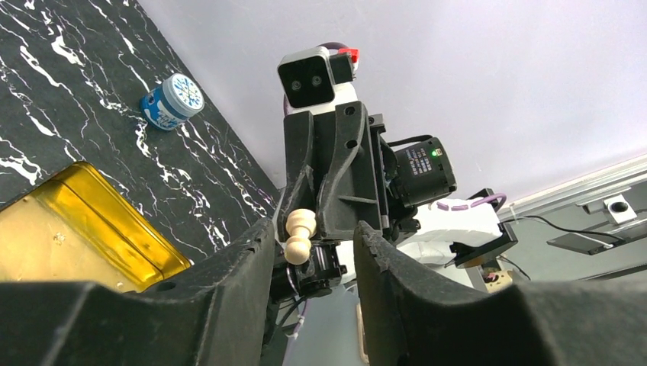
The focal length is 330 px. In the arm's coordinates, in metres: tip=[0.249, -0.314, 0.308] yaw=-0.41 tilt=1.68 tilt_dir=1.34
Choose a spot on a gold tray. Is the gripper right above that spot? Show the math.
Gold tray: at (77, 236)
Where the gripper would land: (292, 234)
Offset right in the image ≈ -0.007 m
Offset up in the image ≈ 0.128 m
Image right, in the arm's axes = (cos(yaw), sin(yaw)) = (cos(-0.41), sin(-0.41)) = (0.917, -0.399)
Image up, in the arm's axes = (-sin(yaw), cos(yaw)) = (0.399, 0.917)
Move = offset right × image right + offset up × image up = -0.007 × (0.917, -0.399) + 0.128 × (0.399, 0.917) = (0.045, 0.120) m
Target = tip + move = (0.249, -0.314) + (0.045, 0.120) = (0.294, -0.194) m
Distance to move = √(0.045² + 0.120²) = 0.128 m
Lined up (within 0.02 m)? 0.128 ≥ 0.02, so no
